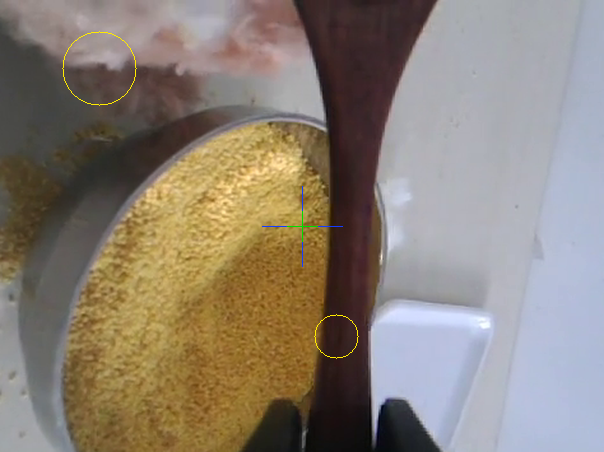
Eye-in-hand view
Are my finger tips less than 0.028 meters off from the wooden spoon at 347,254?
no
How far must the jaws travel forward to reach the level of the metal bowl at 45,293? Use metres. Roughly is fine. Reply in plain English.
0.05 meters more.
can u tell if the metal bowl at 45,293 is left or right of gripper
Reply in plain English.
For the metal bowl at 45,293, it's left.
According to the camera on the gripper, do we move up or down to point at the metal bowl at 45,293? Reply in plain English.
The answer is up.
